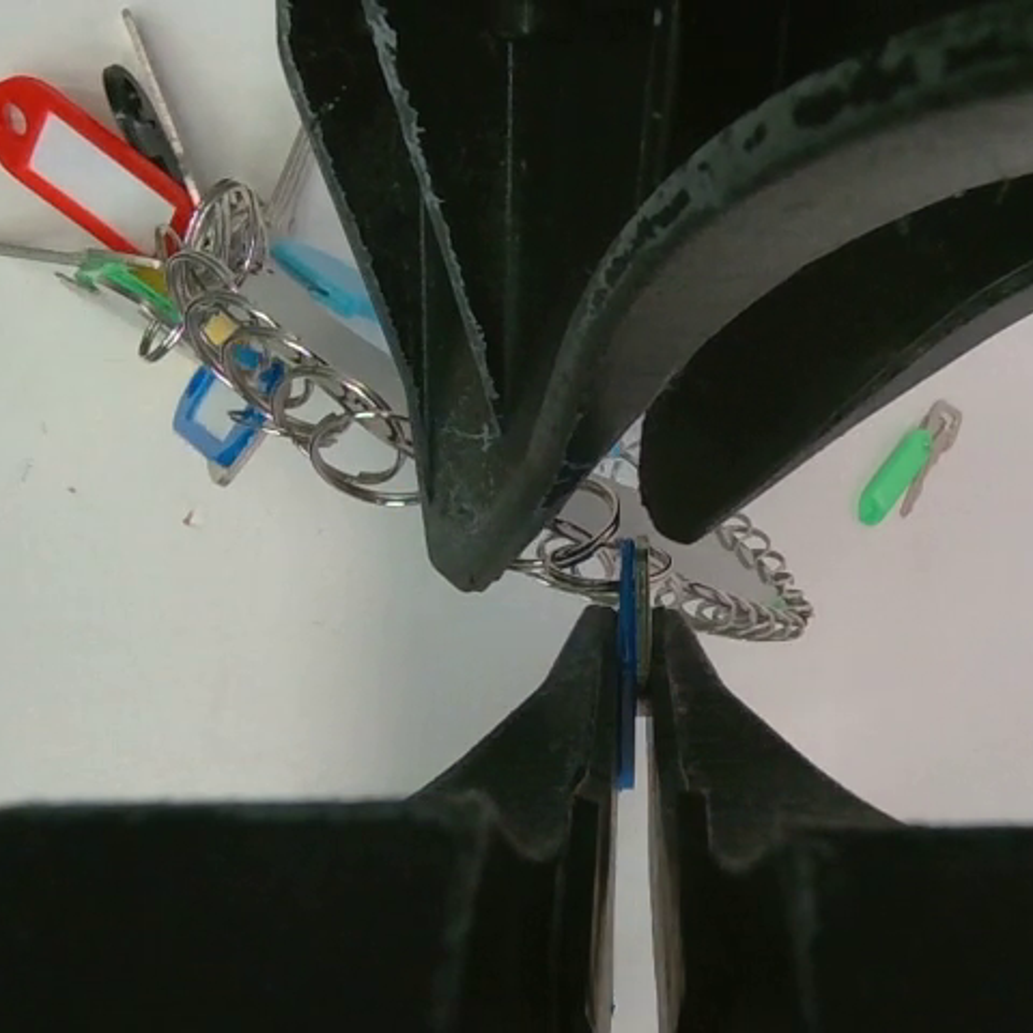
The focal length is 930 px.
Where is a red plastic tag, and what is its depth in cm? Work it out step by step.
Location: (69, 160)
Endpoints: (52, 203), (109, 130)
Size in pixels = sqrt((109 - 52)^2 + (203 - 130)^2) = 93 px
Actual size ≈ 2.0 cm
Distance = focal length * actual size / size in pixels = 930 * 2.0 / 93 = 20.0 cm
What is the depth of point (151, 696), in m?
0.244
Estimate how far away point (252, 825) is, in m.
0.033
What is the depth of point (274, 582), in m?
0.254
